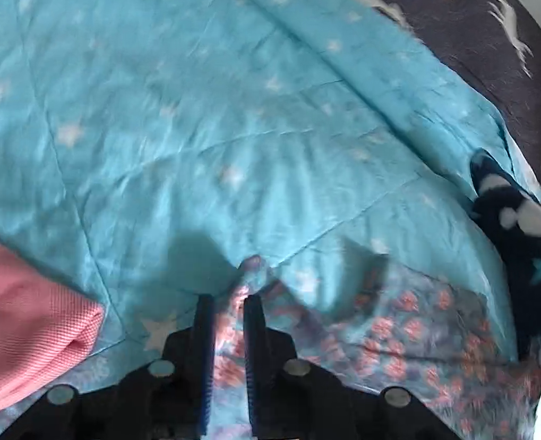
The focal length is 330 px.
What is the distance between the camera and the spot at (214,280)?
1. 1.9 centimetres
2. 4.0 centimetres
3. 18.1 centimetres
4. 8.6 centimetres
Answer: 3
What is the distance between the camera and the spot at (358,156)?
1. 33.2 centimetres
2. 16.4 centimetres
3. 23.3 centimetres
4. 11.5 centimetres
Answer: 1
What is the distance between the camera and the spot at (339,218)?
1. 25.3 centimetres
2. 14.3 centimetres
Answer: 1
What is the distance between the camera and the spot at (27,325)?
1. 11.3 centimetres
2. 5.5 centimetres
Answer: 1
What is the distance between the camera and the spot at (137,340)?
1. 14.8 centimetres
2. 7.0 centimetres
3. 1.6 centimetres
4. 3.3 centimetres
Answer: 1
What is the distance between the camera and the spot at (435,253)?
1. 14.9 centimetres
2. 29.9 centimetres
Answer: 2
